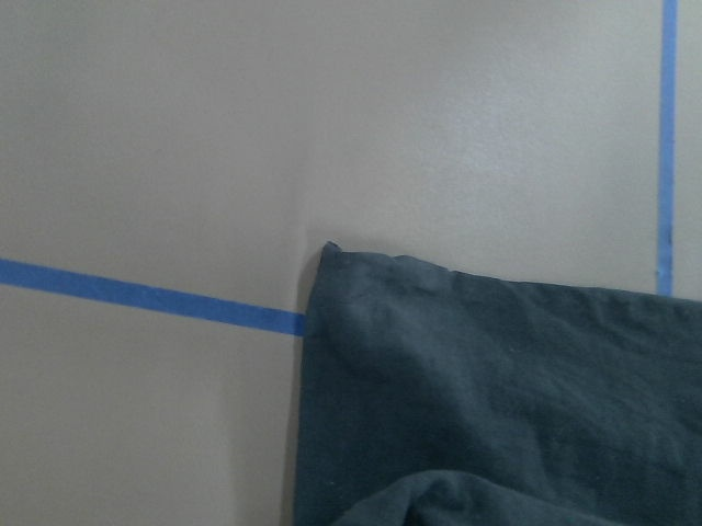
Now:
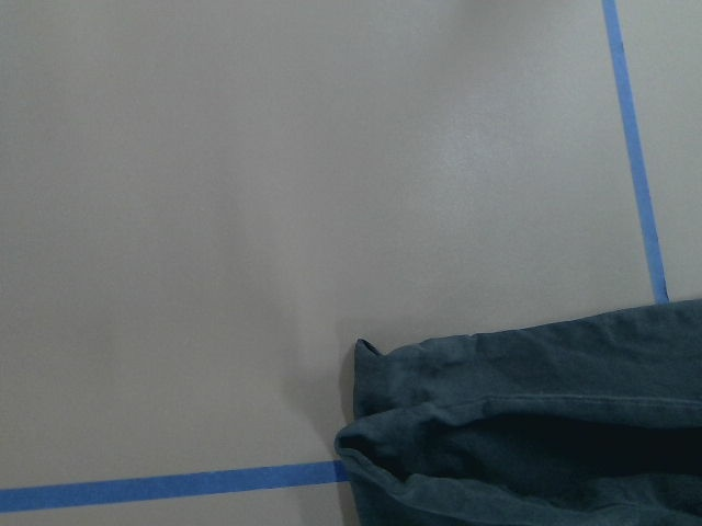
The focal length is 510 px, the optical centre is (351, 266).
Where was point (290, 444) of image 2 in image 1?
[243, 281]
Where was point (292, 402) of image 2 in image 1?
[256, 240]
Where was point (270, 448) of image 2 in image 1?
[221, 280]
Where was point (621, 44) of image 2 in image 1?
out of view
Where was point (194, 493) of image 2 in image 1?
[128, 303]
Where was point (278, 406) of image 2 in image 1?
[240, 239]
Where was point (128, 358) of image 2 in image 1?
[93, 148]
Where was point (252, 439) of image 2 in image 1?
[204, 266]
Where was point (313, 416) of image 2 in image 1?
[275, 260]
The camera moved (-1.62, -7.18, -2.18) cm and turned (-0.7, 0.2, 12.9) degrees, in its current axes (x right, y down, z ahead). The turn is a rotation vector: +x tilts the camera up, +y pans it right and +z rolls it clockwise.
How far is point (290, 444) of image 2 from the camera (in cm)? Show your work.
Same point in image 1: (243, 281)
Lens distortion: small
Corrected for the turn = (243, 281) rotated by (0.7, -0.2, -12.9) degrees = (247, 299)
Disparity in y = 299 - 444 = -145 px
Pixels from centre = 299 - 266 = 33 px
Depth = (focal length * move down - pixels from centre * move ahead) / disparity = (510 * (-7.18) - 33 * (-2.18)) / (-145) = (-3661.8 - (-71.94)) / (-145) = -3589.86 / (-145) = 24.8 cm
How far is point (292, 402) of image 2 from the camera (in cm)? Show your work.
Same point in image 1: (256, 240)
Lens distortion: small
Corrected for the turn = (256, 240) rotated by (0.7, -0.2, -12.9) degrees = (250, 256)
Disparity in y = 256 - 402 = -146 px
Pixels from centre = 256 - 266 = -10 px
Depth = (focal length * move down - pixels from centre * move ahead) / disparity = (510 * (-7.18) - (-10) * (-2.18)) / (-146) = (-3661.8 - 21.8) / (-146) = -3683.6 / (-146) = 25.2 cm
